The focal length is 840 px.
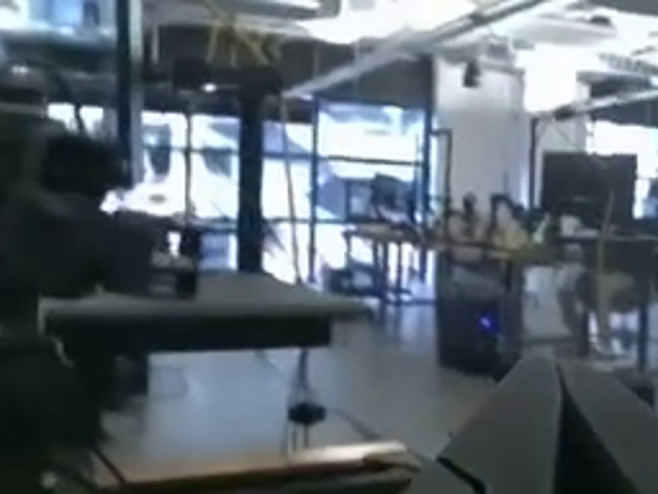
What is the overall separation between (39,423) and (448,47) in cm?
482.5

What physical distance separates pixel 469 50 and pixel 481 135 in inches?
21.42

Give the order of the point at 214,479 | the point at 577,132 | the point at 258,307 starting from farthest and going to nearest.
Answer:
the point at 577,132 → the point at 258,307 → the point at 214,479

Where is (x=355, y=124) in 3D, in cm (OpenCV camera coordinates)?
(19.4, -76.5, 528.5)

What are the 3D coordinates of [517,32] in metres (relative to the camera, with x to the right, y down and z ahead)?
(1.209, -1.368, 5.173)

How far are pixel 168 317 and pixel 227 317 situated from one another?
0.077m

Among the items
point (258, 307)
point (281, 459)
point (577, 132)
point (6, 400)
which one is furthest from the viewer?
point (577, 132)

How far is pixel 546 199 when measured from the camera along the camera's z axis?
15.912 feet

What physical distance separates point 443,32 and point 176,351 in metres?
4.431

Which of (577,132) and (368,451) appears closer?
(368,451)

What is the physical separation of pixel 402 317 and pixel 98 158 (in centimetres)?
467.4

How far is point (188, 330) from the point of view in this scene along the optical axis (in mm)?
1158

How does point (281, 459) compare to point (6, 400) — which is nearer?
point (6, 400)

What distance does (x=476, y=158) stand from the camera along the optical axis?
522.3cm

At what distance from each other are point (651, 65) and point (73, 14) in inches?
132.24

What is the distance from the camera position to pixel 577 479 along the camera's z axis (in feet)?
0.286

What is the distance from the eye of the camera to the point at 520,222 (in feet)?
16.591

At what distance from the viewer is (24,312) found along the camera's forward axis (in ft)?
2.322

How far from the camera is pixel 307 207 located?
208.51 inches

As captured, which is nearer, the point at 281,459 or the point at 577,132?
the point at 281,459

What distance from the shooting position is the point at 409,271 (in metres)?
5.235

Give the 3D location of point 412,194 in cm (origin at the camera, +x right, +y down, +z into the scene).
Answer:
(54.5, -33.1, 524.9)

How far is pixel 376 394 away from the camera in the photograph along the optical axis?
455.4cm
